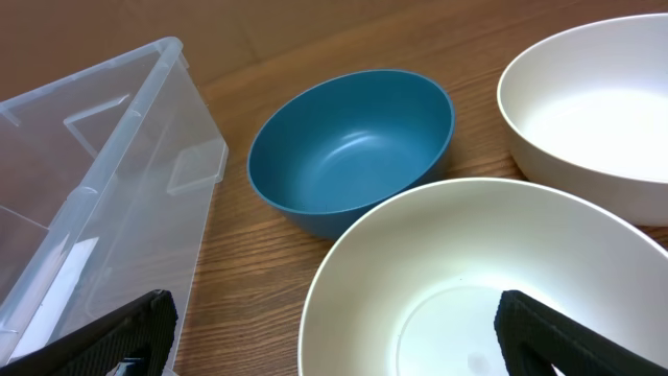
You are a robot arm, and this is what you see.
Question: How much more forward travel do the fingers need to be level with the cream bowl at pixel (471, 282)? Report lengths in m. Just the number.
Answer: 0.098

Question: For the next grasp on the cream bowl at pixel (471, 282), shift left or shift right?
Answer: right

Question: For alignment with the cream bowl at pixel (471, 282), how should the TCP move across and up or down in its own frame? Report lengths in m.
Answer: 0.088 right, 0.073 down

